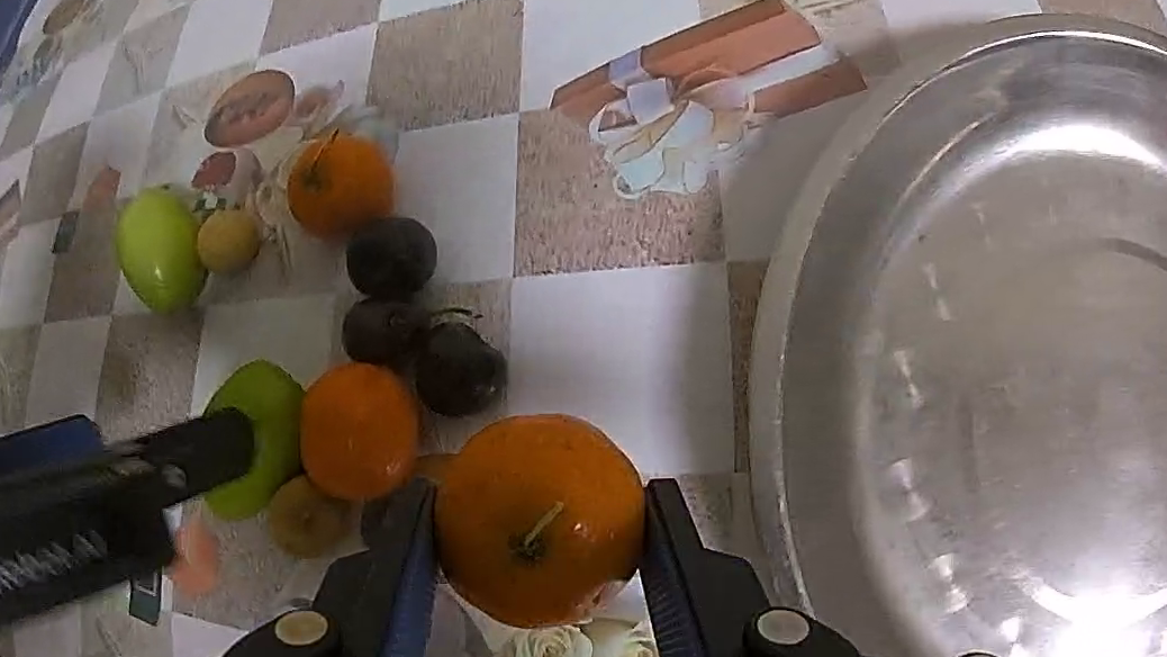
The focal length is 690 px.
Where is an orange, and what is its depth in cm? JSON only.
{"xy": [537, 505], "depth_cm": 10.3}
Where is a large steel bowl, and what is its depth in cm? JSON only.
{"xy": [1082, 353], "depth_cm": 15.2}
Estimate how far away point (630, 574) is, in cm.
10.9
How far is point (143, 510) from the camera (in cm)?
10.9
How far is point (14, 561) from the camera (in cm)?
8.7
